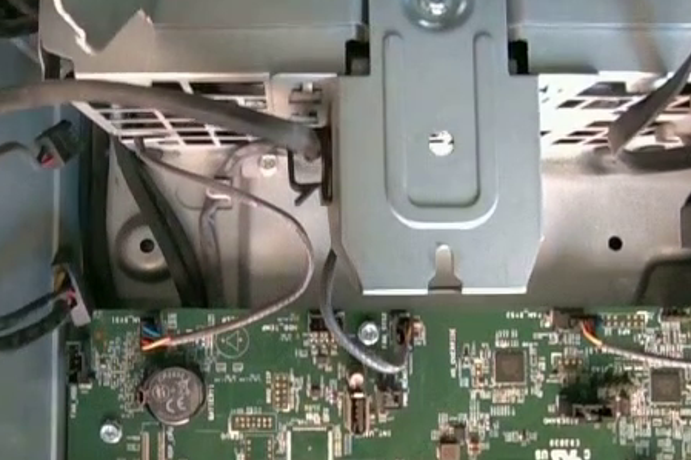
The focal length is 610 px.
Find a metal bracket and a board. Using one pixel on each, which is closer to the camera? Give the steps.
Metal bracket: pixel (436, 165), depth ≈ 14.4 cm
Board: pixel (508, 416), depth ≈ 22.3 cm
Comparison: 14.4 < 22.3
Closer to the camera: metal bracket
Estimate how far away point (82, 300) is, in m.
0.21
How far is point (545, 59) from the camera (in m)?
0.15
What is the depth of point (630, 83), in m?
0.15
